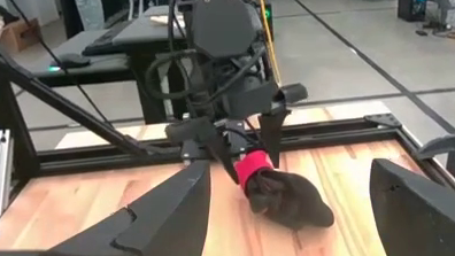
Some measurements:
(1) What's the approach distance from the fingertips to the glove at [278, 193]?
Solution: 37.4 cm
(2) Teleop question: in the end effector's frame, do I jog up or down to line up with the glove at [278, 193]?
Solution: down
